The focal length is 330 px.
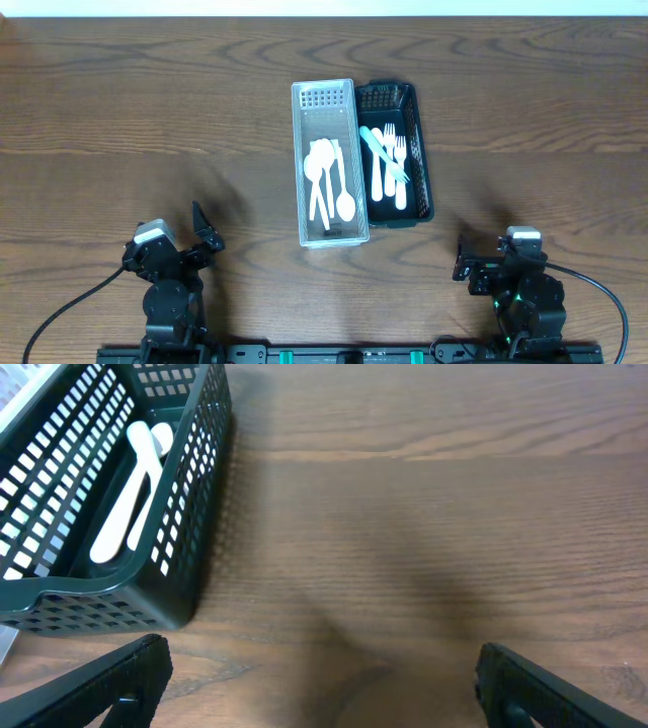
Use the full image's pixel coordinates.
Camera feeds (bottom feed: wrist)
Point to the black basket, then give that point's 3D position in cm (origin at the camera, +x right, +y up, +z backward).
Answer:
[192,515], at (-8.6, 1.9, -21.7)

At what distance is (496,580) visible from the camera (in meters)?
0.223

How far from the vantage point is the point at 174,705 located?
0.627 ft

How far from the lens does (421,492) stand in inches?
10.77

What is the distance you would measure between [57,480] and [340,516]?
0.222 m

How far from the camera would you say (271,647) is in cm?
20.7

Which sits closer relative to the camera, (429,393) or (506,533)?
(506,533)

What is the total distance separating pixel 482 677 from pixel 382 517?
6.99 inches

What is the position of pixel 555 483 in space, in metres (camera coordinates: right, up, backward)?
(0.194, 0.051, -0.270)

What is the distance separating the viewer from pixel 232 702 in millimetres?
190

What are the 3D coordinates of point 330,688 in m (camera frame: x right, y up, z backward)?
(0.006, -0.084, -0.191)

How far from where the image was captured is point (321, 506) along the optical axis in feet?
0.894

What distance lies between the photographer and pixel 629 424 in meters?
0.303

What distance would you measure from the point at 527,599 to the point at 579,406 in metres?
0.240

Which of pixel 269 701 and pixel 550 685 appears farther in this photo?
pixel 269 701

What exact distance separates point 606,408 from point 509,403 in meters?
0.087

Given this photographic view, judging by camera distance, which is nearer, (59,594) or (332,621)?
(59,594)

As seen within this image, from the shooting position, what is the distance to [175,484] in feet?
0.614
